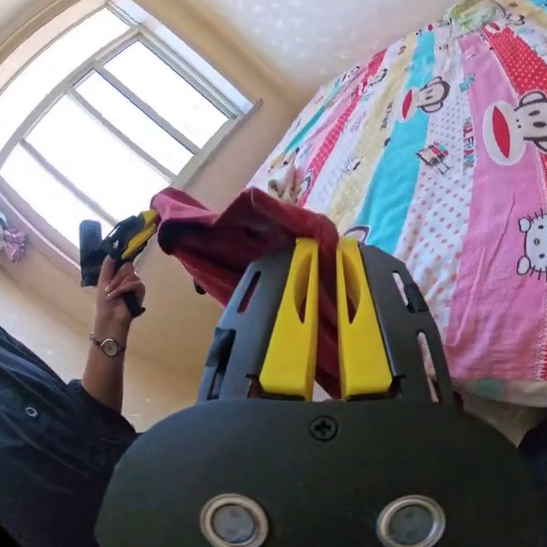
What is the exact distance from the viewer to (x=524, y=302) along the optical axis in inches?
5.28

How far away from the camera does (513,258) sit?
15.2 cm

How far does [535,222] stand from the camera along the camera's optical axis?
0.462 feet

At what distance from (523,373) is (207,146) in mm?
1811

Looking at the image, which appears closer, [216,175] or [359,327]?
[359,327]

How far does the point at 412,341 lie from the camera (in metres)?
0.065

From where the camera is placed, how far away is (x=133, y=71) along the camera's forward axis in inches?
48.00

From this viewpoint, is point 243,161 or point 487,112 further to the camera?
point 243,161

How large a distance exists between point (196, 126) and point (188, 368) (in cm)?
163.1

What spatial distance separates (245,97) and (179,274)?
1.278m

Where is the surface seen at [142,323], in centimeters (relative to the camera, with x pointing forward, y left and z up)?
(137.6, 79.6, -31.1)

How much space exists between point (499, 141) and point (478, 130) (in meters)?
0.059

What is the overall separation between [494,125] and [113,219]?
1.721 metres

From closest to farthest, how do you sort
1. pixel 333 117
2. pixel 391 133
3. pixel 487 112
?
pixel 487 112, pixel 391 133, pixel 333 117

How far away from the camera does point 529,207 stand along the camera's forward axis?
5.92 inches

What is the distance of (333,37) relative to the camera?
95.1 centimetres

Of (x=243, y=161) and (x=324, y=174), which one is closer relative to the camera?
(x=324, y=174)

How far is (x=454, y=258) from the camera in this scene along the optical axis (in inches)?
8.40

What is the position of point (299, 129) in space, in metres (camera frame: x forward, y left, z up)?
(1.037, -0.103, 0.693)

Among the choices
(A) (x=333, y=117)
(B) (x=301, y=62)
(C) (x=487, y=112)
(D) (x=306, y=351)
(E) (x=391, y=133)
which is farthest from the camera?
(B) (x=301, y=62)

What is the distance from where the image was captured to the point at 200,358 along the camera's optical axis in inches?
60.38

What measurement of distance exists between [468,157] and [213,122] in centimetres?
180.3

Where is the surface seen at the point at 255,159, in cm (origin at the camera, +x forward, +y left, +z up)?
(153.8, 14.6, 76.2)
